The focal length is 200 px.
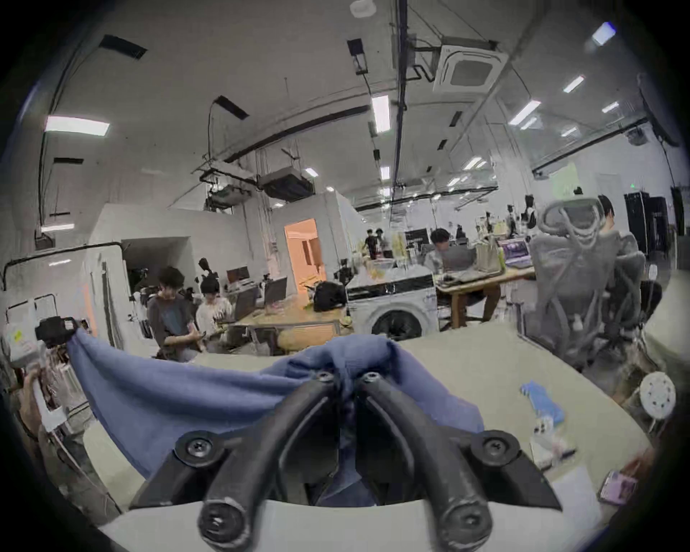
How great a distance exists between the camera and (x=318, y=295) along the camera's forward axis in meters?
1.35

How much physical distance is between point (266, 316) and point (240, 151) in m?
3.96

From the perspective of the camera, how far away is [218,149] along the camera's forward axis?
460.5 cm

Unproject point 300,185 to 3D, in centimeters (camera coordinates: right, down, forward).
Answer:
(-125.3, -258.0, 537.2)

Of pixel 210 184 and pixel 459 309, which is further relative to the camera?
pixel 210 184

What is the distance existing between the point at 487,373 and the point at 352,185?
8551 millimetres

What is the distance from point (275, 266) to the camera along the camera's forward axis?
634.1cm

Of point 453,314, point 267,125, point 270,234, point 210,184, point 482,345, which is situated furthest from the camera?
point 270,234

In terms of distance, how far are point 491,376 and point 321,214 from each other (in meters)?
6.25

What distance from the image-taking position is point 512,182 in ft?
13.50

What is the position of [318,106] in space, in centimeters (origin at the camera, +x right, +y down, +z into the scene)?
(-55.9, -365.2, 337.4)

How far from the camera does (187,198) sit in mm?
4911

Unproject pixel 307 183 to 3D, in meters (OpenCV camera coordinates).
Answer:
(-1.144, -2.815, 5.757)

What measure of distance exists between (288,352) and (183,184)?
22.673ft

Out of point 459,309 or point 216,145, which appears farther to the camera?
point 216,145

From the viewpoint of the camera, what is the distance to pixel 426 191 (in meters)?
7.35

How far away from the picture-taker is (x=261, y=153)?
5481mm

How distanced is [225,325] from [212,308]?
77.5 cm

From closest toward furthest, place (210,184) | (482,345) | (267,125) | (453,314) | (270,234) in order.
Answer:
(482,345), (453,314), (267,125), (210,184), (270,234)

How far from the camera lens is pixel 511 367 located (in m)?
0.53

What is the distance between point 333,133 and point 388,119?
3.30m

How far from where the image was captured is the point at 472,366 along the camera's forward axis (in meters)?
0.64
